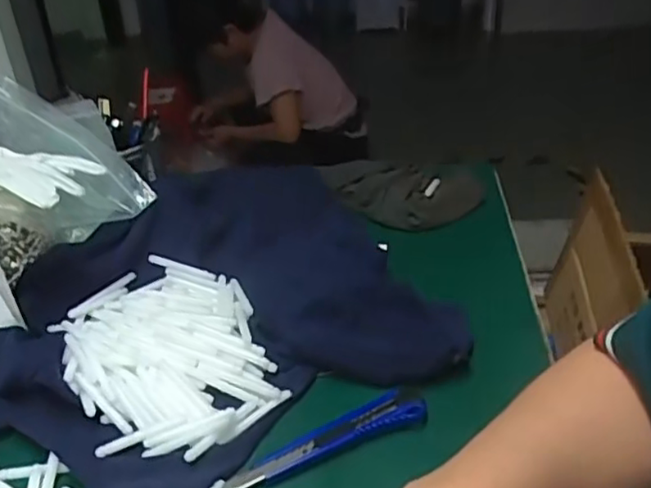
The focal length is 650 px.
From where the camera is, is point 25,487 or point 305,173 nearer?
point 25,487

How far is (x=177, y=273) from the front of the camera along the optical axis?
1.654 feet

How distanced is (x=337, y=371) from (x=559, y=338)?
38.4 cm

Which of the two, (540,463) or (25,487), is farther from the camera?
(25,487)

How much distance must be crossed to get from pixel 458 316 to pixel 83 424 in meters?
0.26

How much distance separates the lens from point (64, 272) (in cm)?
48.5

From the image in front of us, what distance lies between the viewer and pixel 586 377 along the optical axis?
338 millimetres

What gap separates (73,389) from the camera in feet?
1.36

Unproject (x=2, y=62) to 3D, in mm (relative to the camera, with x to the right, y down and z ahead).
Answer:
(-259, -145, 505)

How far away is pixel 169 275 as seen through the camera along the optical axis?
50.4cm

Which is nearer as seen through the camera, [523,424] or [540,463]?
[540,463]

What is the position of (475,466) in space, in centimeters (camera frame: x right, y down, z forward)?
(6.5, 9.7, 28.8)

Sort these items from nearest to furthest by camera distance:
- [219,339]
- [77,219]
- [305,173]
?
[219,339]
[77,219]
[305,173]

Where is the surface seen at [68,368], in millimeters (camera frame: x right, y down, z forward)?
(-173, 84, 426)

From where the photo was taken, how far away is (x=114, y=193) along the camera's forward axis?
50.2 cm

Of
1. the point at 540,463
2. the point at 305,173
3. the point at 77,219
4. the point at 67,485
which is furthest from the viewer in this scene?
the point at 305,173

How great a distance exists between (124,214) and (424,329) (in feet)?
0.81

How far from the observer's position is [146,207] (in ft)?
1.65

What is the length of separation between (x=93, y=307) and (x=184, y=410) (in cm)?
14.1

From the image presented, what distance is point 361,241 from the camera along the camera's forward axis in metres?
0.52

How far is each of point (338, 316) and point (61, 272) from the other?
216 mm

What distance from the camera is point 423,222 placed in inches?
23.08

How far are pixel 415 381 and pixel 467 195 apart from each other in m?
0.25
